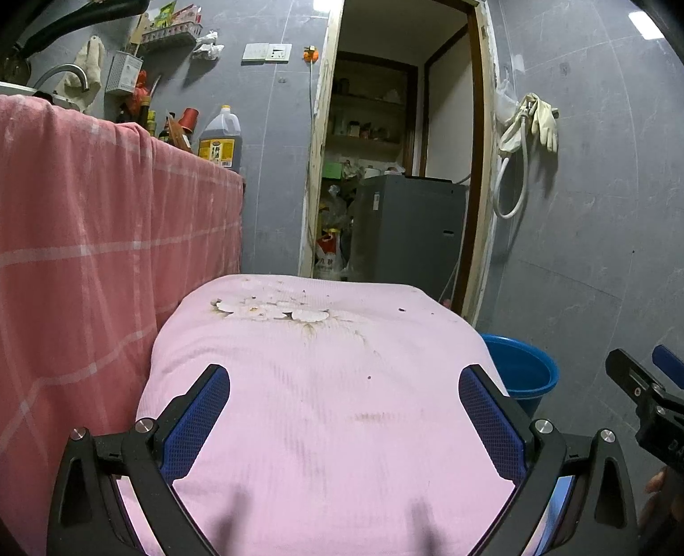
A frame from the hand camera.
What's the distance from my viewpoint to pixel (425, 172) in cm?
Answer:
Roughly 198.0 cm
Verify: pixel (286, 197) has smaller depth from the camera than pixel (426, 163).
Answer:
Yes
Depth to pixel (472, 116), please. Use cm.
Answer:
Roughly 127.2 cm
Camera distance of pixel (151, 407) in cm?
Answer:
Roughly 17.6 cm
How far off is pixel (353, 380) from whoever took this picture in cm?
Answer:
Roughly 24.7 cm
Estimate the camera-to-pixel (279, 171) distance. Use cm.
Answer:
Roughly 84.9 cm
